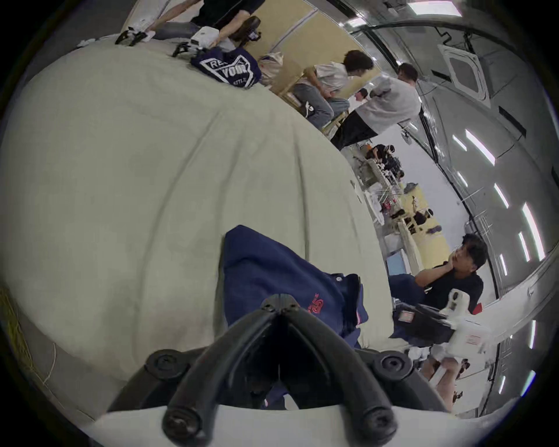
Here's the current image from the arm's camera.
Of the spot at pixel x=206, y=119 and the spot at pixel x=257, y=113, the more distant from the viewpoint is the spot at pixel x=257, y=113.
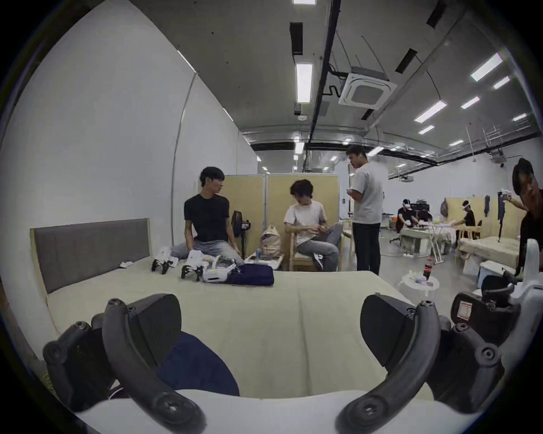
Of the spot at pixel x=349, y=349 and the spot at pixel x=297, y=176, the more distant from the viewpoint is the spot at pixel x=297, y=176.
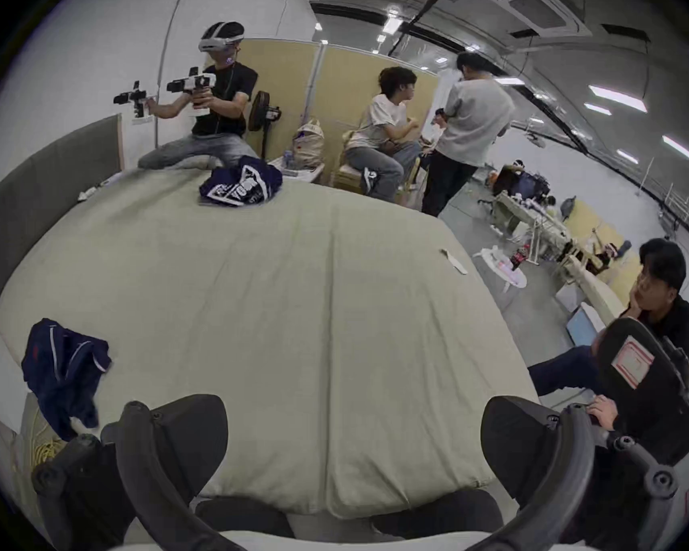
Of the spot at pixel x=375, y=289 and the spot at pixel x=481, y=143, the more distant from the viewpoint is the spot at pixel x=481, y=143.
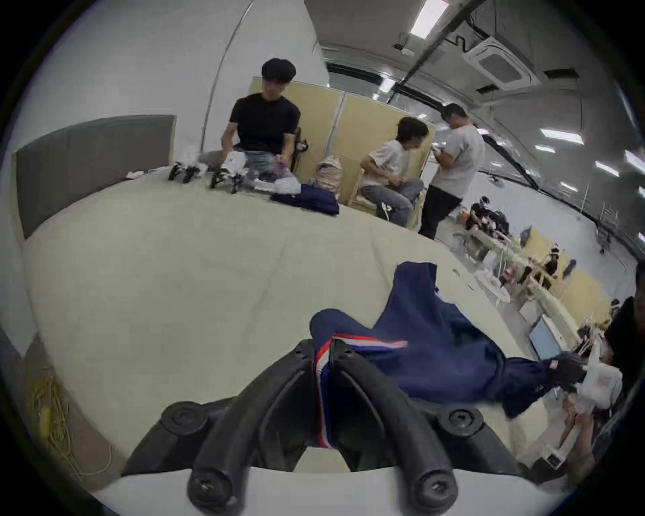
Of the spot at pixel x=249, y=297 and the spot at pixel x=245, y=209, the more distant from the viewpoint is the spot at pixel x=245, y=209.
